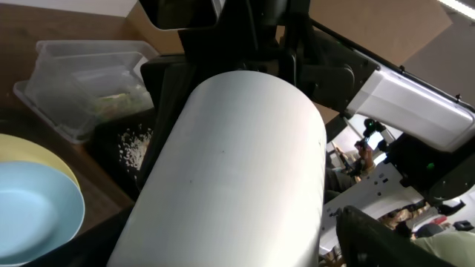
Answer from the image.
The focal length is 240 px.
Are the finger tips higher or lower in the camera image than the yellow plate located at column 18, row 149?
lower
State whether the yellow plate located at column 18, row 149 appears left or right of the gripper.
left
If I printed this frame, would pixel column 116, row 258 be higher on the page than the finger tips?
no
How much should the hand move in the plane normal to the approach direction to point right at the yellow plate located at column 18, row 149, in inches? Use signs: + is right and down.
-11.9, 3.6
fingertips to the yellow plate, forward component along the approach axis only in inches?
8.4
